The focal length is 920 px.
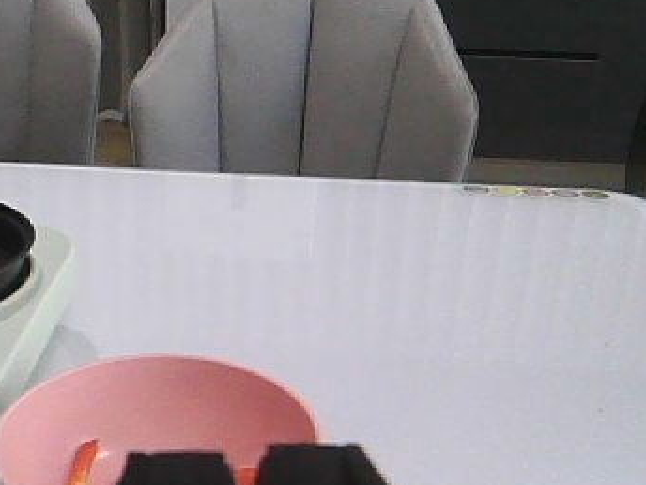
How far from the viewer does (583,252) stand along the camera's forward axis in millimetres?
771

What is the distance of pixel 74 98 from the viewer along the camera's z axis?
5.459ft

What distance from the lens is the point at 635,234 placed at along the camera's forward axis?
81.9cm

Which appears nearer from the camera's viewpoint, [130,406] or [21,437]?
[21,437]

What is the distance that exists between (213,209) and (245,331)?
23.9cm

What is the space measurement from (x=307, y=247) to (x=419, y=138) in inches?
22.48

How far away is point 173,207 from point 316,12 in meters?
0.637

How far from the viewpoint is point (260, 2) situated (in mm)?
1339

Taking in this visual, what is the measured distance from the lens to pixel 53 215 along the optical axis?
76.4 cm

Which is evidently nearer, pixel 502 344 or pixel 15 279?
pixel 15 279

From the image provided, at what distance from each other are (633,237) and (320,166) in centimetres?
61.6

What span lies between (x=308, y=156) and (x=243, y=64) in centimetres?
16.4

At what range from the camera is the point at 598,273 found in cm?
73.0

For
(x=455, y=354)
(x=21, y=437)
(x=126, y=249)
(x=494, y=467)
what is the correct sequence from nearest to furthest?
(x=21, y=437)
(x=494, y=467)
(x=455, y=354)
(x=126, y=249)

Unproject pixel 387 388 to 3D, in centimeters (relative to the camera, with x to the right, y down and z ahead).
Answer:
(3.7, 8.4, 53.9)

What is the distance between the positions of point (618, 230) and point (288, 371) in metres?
0.400

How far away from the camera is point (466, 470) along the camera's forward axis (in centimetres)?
46.7

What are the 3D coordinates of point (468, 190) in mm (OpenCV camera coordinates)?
(138, -49, 909)

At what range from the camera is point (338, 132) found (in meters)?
1.344

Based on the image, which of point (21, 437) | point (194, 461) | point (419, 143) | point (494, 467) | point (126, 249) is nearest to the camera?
point (194, 461)

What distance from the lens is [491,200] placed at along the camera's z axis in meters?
0.882

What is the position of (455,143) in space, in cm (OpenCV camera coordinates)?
(17.1, -12.8, 123.6)

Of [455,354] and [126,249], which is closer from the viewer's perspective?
[455,354]
